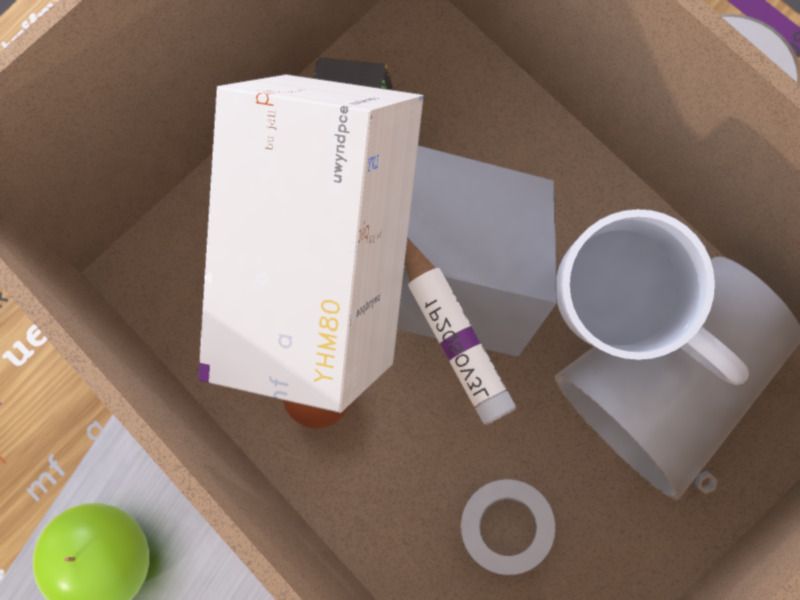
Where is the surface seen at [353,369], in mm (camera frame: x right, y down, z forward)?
(-20, 30, 513)

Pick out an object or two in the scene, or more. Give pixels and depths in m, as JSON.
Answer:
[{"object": "box", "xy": [306, 237], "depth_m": 0.491}]

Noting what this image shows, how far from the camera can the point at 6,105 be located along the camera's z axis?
551 millimetres

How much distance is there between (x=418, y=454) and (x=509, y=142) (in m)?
0.198

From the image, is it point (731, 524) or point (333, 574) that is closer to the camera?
point (333, 574)

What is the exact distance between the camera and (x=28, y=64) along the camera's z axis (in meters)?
0.540

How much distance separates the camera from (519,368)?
27.44 inches

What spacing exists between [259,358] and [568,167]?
0.286 m

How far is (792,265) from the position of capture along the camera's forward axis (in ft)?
2.056

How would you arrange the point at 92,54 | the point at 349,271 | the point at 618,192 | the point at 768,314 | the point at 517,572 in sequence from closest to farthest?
the point at 349,271, the point at 92,54, the point at 768,314, the point at 517,572, the point at 618,192

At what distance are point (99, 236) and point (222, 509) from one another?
0.291m

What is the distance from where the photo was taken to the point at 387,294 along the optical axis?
1.776 ft

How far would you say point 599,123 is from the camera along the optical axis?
27.57 inches

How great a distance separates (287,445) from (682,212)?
27.0cm

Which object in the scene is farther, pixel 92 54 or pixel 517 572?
pixel 517 572

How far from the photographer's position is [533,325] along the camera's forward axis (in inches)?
23.80

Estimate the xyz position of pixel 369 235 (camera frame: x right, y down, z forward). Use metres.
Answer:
(-0.013, -0.027, 0.499)

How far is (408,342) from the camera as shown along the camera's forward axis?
27.82 inches
